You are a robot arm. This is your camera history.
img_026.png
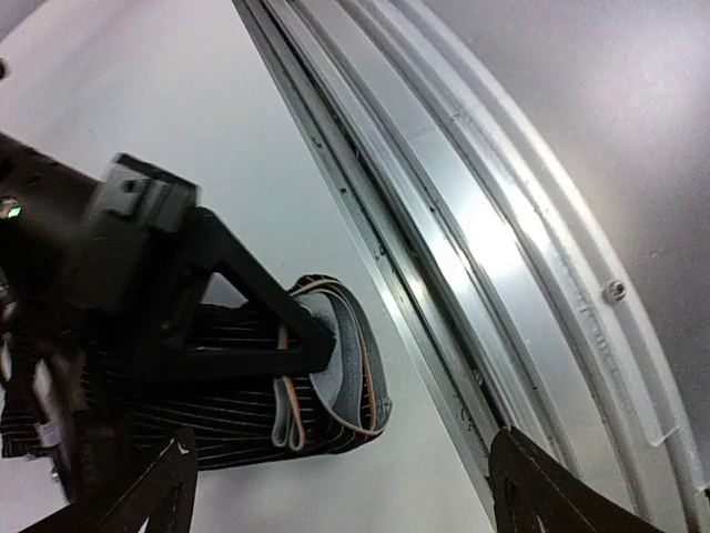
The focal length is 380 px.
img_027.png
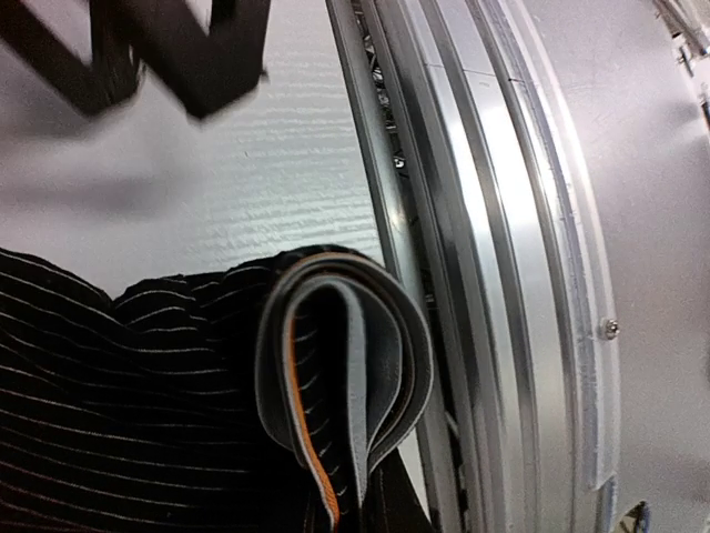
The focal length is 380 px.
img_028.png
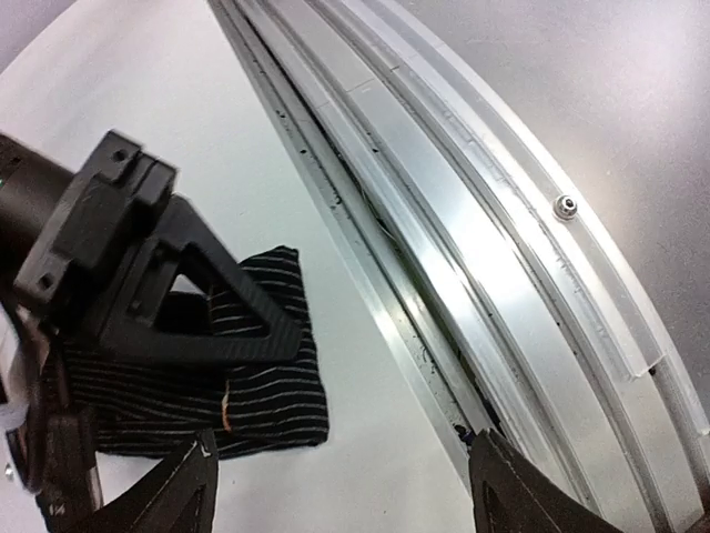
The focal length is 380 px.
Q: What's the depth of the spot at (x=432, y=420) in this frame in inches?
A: 6.3 inches
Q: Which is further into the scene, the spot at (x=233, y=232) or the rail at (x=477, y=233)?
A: The spot at (x=233, y=232)
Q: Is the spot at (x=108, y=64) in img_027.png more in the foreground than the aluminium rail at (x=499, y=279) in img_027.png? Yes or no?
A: Yes
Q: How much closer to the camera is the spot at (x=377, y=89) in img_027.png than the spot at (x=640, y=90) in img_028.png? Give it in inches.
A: 1.2 inches
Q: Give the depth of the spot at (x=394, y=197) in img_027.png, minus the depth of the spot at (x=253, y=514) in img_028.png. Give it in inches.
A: -1.3 inches
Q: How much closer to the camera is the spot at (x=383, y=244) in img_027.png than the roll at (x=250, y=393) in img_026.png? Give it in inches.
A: 1.3 inches
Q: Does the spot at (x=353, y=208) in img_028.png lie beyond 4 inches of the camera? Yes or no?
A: Yes
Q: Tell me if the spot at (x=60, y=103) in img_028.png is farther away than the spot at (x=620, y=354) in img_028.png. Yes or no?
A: Yes
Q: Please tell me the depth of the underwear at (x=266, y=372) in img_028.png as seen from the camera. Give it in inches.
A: 6.4 inches
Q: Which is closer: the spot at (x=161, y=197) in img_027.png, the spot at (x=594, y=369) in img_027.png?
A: The spot at (x=161, y=197) in img_027.png
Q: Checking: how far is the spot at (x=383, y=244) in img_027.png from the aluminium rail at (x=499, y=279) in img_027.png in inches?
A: 1.8 inches
